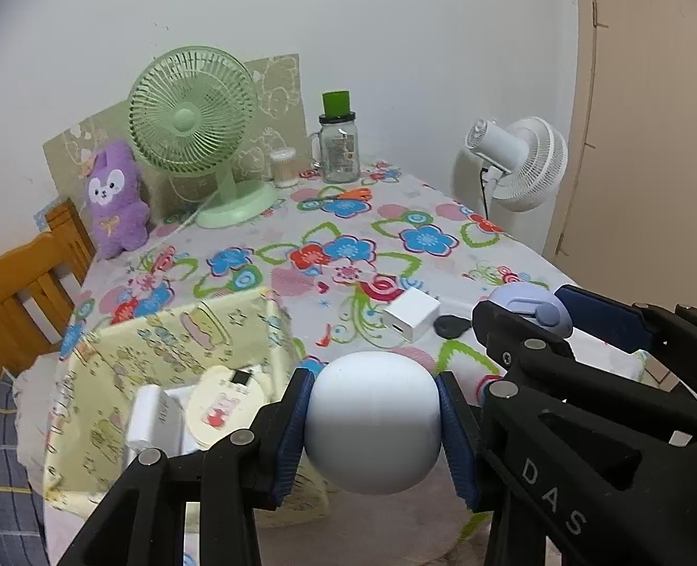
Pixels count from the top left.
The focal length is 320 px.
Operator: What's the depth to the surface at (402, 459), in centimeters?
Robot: 8.8
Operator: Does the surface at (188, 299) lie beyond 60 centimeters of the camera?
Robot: No.
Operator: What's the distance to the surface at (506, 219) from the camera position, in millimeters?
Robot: 1125
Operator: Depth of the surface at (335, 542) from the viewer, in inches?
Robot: 6.7
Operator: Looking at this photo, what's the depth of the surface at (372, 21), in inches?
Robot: 21.8
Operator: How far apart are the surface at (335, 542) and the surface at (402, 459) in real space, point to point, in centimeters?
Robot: 15.2
